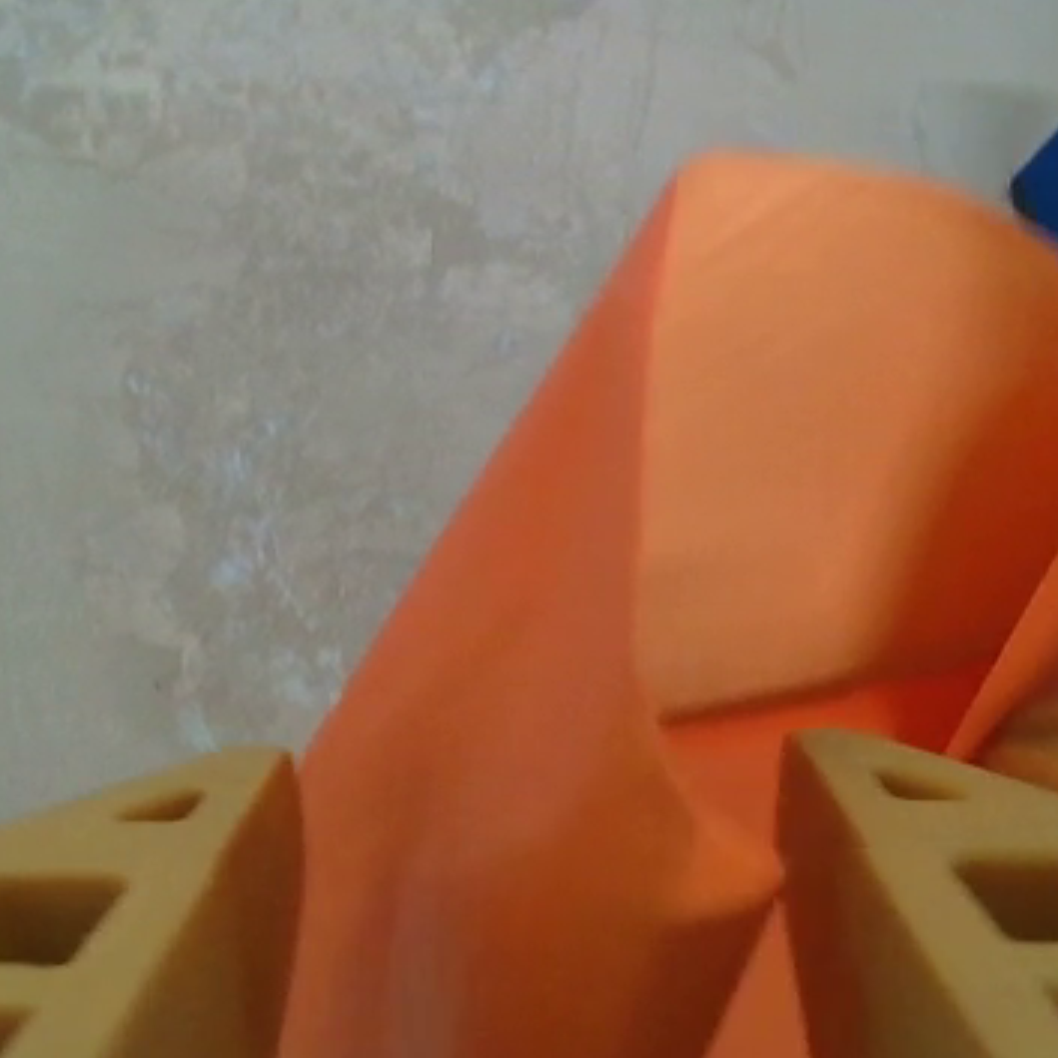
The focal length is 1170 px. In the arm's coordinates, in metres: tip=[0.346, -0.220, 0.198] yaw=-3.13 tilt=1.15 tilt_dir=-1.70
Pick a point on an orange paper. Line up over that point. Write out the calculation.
Orange paper: at (837, 472)
Spot straight below the gripper: (531, 787)
Error right in the image ~ 0.030 m
Error up in the image ~ 0.033 m
Image right, in the arm's axes = (cos(yaw), sin(yaw)) = (cos(-3.13), sin(-3.13)) = (-1.000, -0.012)
Image up, in the arm's axes = (-sin(yaw), cos(yaw)) = (0.012, -1.000)
Move = error right * image right + error up * image up = 0.030 * (-1.000, -0.012) + 0.033 * (0.012, -1.000) = (-0.030, -0.033) m
New position = tip + move = (0.346, -0.220) + (-0.030, -0.033) = (0.316, -0.253) m
Length of the move = sqrt((-0.030)**2 + (-0.033)**2) = 0.045 m
Lined up to begin with (within 0.02 m)? 0.045 >= 0.02, so no
